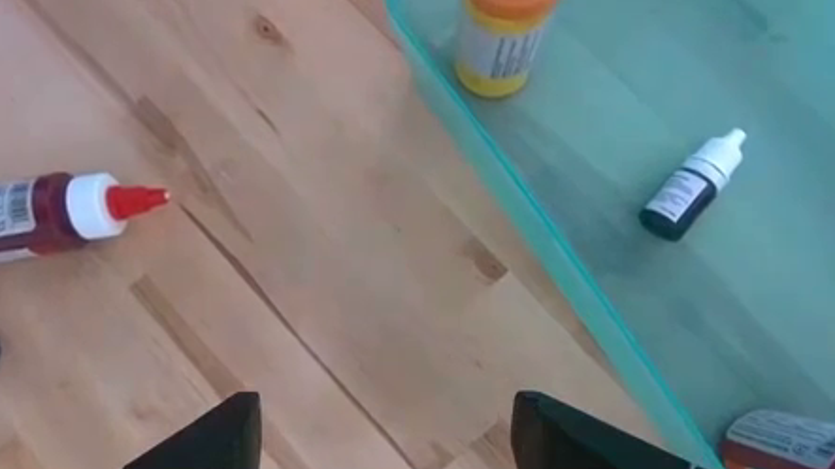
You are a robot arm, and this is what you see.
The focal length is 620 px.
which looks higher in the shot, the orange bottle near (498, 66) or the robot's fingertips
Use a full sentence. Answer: The orange bottle near (498, 66) is higher in the shot.
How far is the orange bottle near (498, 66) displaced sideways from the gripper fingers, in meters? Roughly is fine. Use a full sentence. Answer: Measured sideways from the fingers, the position of the orange bottle near (498, 66) is 0.05 meters right.
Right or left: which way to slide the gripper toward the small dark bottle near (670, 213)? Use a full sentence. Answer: For alignment with the small dark bottle near (670, 213), the direction of travel is right.
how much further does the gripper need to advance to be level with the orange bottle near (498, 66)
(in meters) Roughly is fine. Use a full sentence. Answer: The axial distance from the jaws to the orange bottle near (498, 66) is 0.16 meters.
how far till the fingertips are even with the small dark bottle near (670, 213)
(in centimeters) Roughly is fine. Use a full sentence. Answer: To be level with the small dark bottle near (670, 213), the gripper must still advance 14 centimeters.
